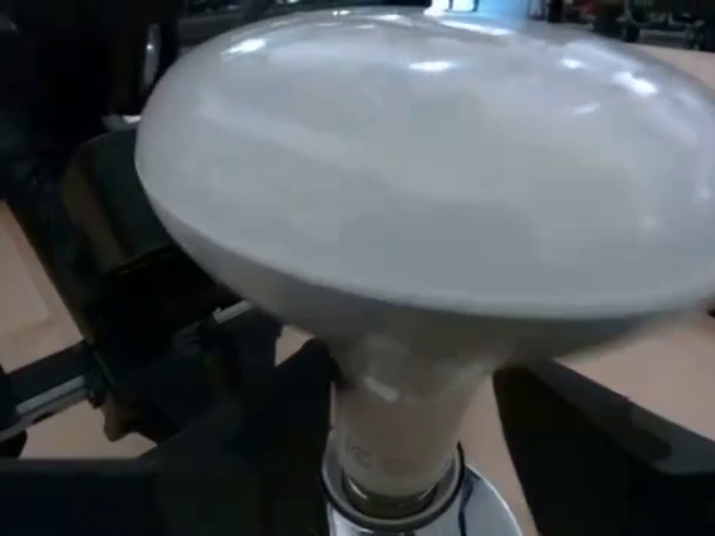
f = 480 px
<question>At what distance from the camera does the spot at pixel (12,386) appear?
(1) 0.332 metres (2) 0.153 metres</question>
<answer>(2) 0.153 metres</answer>
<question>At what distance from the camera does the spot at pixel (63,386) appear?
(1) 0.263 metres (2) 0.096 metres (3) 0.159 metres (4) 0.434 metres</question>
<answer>(3) 0.159 metres</answer>
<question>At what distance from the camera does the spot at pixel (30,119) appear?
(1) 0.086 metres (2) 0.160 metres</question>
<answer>(2) 0.160 metres</answer>
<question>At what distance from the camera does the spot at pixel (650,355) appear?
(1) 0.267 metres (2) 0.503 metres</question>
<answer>(1) 0.267 metres</answer>
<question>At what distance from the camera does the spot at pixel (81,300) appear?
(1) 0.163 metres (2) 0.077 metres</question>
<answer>(1) 0.163 metres</answer>
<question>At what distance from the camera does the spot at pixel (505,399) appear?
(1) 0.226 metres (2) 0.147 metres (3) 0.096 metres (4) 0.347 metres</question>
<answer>(3) 0.096 metres</answer>
